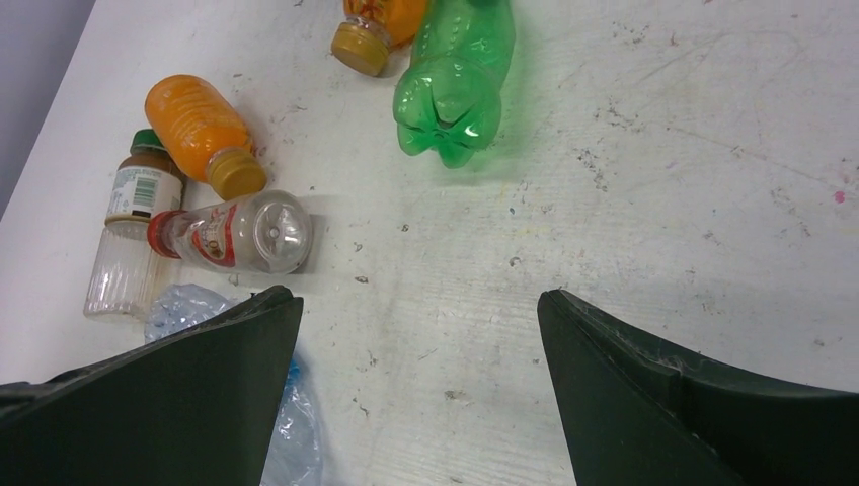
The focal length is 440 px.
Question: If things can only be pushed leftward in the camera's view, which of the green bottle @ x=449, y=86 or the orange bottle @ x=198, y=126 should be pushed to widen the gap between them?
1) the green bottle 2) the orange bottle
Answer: 2

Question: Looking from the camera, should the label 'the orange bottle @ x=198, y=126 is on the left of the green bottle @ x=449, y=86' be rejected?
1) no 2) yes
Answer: 1

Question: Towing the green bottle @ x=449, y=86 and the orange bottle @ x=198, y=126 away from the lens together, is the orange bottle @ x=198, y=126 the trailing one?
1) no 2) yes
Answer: 1

